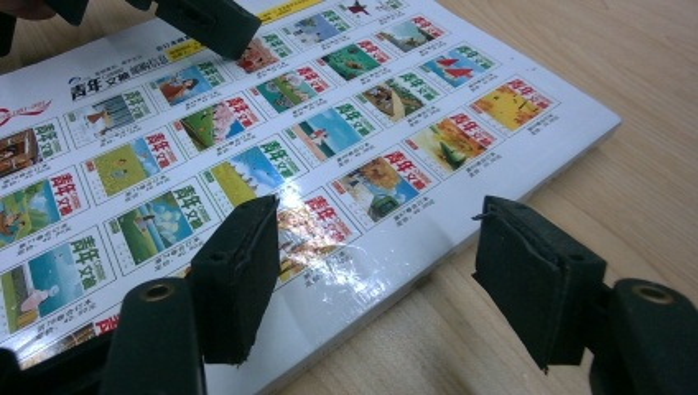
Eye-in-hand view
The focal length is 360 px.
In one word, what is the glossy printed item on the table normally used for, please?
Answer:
Reading
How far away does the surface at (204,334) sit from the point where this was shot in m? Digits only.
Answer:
0.068
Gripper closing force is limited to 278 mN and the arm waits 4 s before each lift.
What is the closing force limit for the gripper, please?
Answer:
278 mN
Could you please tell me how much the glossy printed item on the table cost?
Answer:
I'm sorry, but its price can't be told from the photo.
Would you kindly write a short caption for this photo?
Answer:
Black gripper fingers reach toward a glossy publication covered in rows of small colourful pictures on a wooden surface.
